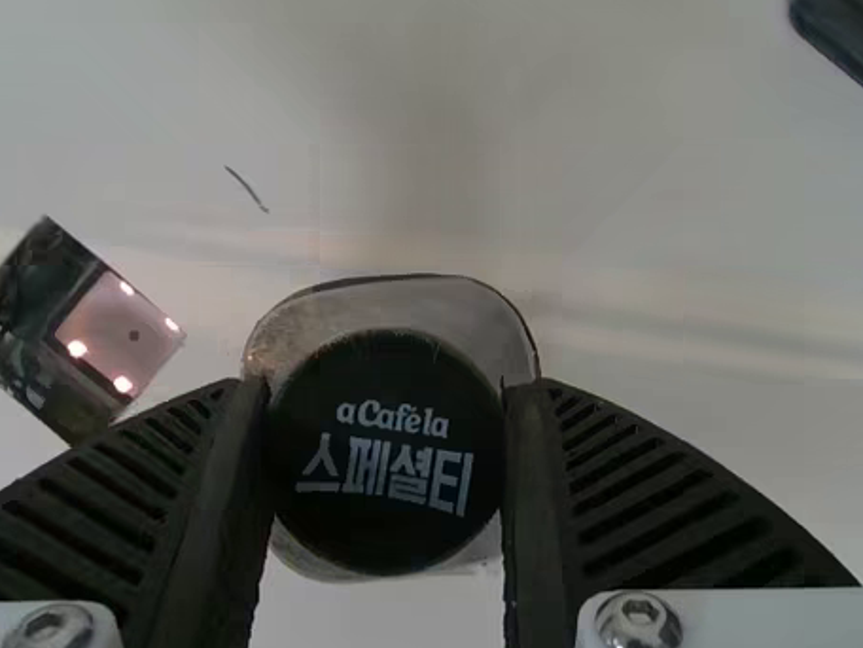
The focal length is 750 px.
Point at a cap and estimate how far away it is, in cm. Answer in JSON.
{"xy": [385, 537], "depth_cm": 11.1}
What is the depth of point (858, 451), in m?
0.284
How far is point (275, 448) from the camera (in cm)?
11.2
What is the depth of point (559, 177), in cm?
28.0
